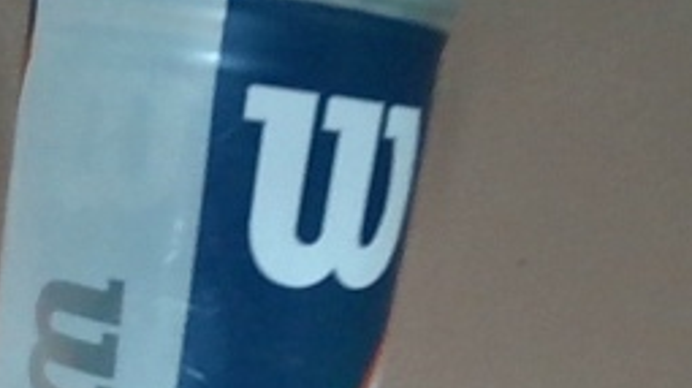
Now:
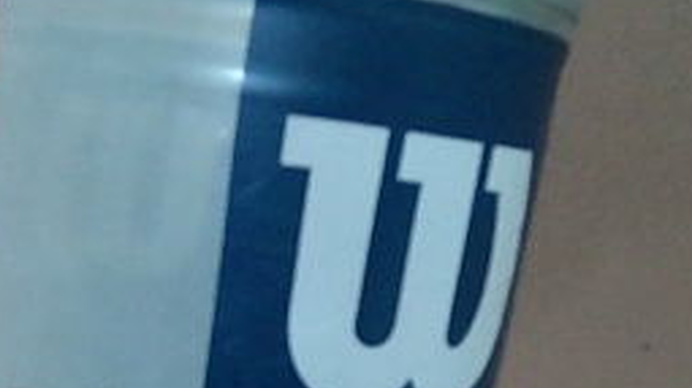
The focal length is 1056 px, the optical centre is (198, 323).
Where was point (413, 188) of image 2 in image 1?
[334, 135]
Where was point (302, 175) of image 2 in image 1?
[258, 126]
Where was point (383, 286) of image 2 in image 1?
[315, 202]
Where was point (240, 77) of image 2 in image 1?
[216, 59]
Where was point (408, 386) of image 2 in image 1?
[332, 273]
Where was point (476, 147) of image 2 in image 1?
[378, 106]
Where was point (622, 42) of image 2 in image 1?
[501, 24]
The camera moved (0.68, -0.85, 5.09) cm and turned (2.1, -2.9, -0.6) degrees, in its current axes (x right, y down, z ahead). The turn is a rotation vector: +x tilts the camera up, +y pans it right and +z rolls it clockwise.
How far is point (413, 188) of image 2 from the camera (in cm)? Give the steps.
Same point in image 1: (334, 135)
Lens distortion: small
With the camera's turn undone = (334, 135) rotated by (-2.1, 2.9, 0.6) degrees = (390, 175)
Parallax in x = 390 - 413 = -23 px
Pixels from centre = 390 - 198 = 192 px
Depth = (focal length * move right - pixels from centre * move ahead) / parallax = (1056 * 0.68 - 192 * 5.09) / (-23) = (718.08 - 977.28) / (-23) = -259.2 / (-23) = 11.3 cm
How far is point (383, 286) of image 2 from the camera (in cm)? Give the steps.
Same point in image 1: (315, 202)
Lens distortion: small
With the camera's turn undone = (315, 202) rotated by (-2.1, 2.9, 0.6) degrees = (370, 242)
Parallax in y = 242 - 286 = -44 px
Pixels from centre = 242 - 323 = -81 px
Depth = (focal length * move down - pixels from centre * move ahead) / parallax = (1056 * (-0.85) - (-81) * 5.09) / (-44) = (-897.6 - (-412.29)) / (-44) = -485.31 / (-44) = 11.0 cm
